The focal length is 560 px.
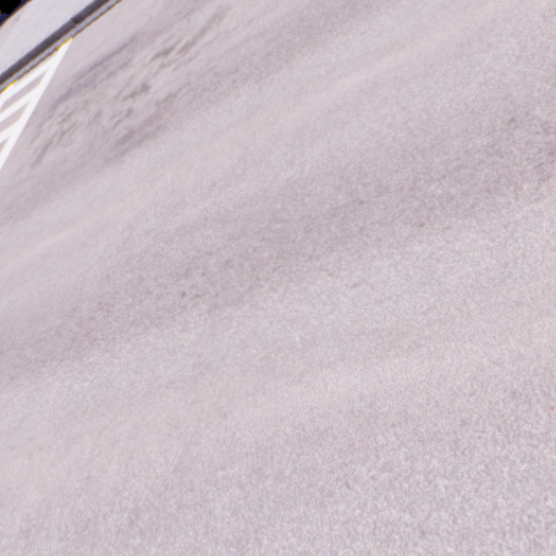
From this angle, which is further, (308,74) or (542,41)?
(308,74)

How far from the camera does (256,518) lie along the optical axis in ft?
11.4

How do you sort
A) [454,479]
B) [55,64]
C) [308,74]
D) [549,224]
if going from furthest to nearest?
[55,64]
[308,74]
[549,224]
[454,479]

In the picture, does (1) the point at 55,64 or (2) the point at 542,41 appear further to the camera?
(1) the point at 55,64

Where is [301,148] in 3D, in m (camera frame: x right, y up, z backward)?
(0.26, 1.25, -6.11)

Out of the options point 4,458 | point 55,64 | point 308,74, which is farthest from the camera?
point 55,64

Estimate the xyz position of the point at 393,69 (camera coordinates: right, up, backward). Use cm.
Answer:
(116, 199, -604)

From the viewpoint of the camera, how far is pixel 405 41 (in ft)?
20.5

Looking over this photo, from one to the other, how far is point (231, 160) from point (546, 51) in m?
3.38

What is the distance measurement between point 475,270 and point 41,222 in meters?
7.47

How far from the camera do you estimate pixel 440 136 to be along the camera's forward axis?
4.92 meters

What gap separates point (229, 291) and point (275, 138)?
2.13m

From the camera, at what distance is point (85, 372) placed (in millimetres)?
5816

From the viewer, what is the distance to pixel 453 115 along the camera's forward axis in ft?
16.4

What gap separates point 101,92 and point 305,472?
1006 centimetres

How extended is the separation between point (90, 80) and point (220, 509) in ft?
36.4

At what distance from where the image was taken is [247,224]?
5801mm

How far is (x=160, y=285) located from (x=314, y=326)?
7.46ft

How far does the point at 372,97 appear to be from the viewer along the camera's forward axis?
234 inches

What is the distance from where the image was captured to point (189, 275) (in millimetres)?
5830

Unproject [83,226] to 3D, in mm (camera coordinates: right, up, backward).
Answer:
(-2658, 624, -8227)

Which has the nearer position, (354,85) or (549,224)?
(549,224)

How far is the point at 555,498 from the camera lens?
2545 mm
